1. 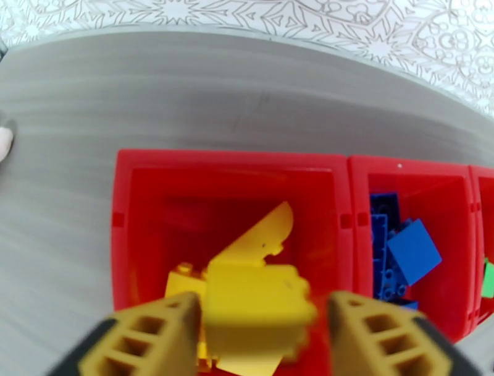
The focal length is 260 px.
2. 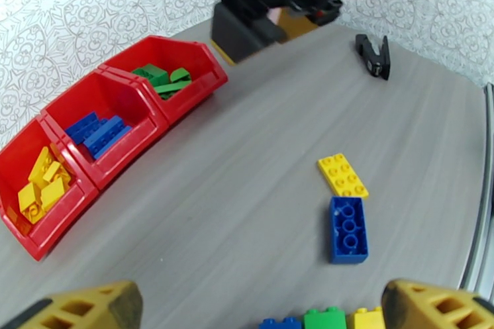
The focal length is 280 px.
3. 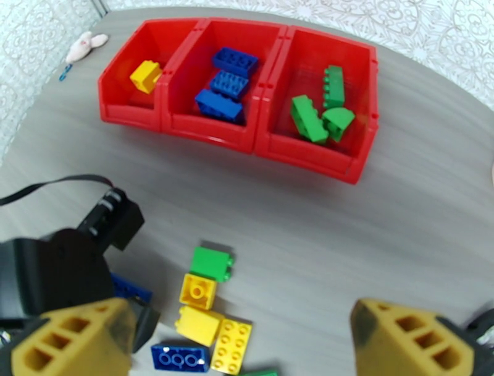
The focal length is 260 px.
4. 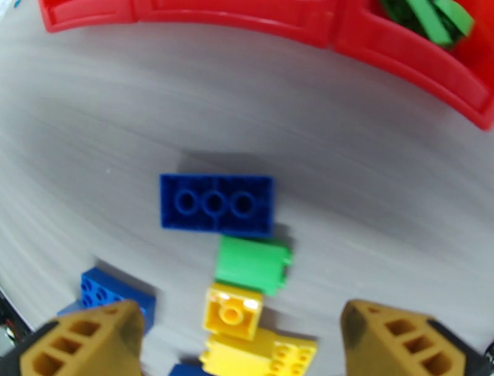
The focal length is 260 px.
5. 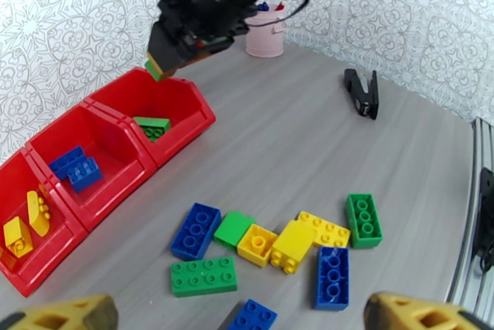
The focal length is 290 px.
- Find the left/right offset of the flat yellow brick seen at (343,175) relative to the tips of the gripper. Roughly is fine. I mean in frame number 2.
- Right 95mm.
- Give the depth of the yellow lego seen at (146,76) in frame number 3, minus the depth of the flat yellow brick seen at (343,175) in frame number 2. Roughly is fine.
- 47mm.
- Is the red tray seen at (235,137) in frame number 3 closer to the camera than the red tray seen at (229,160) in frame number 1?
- No.
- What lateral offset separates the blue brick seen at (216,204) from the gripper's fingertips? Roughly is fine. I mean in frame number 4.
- Left 18mm.
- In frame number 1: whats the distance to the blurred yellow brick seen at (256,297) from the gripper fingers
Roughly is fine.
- 6mm.
